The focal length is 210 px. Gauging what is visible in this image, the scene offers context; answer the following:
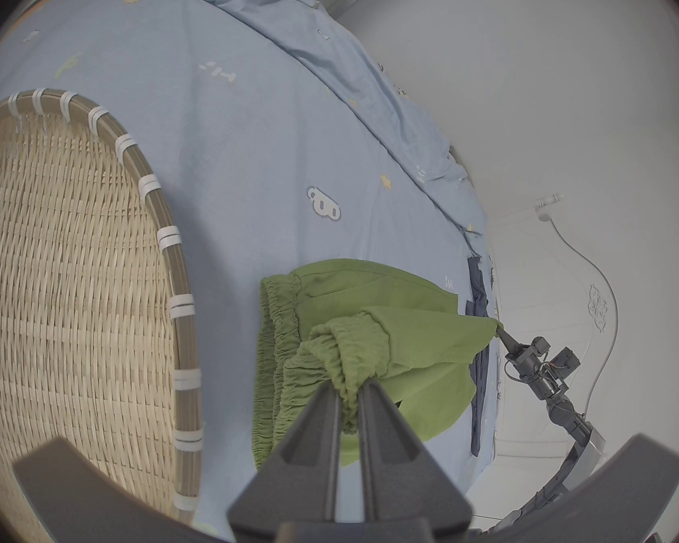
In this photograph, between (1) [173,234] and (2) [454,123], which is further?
(2) [454,123]

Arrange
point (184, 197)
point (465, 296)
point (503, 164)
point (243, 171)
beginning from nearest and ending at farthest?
1. point (184, 197)
2. point (243, 171)
3. point (465, 296)
4. point (503, 164)

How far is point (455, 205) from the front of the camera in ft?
2.023

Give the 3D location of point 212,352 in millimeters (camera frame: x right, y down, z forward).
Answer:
(-95, 60, 136)

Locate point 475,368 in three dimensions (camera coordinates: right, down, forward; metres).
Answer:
(0.414, 0.296, 0.529)

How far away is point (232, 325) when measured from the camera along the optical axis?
0.498 ft

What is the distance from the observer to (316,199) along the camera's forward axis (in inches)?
9.65

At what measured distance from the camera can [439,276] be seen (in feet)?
1.529

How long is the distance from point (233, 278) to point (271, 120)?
20.4 centimetres

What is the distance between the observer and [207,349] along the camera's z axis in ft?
0.441

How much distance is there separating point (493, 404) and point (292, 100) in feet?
4.001

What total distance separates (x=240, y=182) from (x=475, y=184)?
1834 mm

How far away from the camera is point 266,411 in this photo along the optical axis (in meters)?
0.144

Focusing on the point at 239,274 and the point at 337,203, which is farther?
the point at 337,203

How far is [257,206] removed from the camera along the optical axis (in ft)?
0.622

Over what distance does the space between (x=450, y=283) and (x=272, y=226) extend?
18.95 inches

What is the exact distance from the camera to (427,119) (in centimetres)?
57.8

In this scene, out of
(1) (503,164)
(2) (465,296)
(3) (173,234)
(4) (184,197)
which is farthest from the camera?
(1) (503,164)

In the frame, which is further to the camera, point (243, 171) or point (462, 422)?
point (462, 422)

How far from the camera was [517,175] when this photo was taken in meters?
1.132

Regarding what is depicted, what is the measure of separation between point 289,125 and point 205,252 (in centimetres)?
20.3

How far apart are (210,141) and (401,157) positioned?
1.383ft

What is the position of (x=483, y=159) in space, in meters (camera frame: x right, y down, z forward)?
(1.117, -0.884, 1.307)
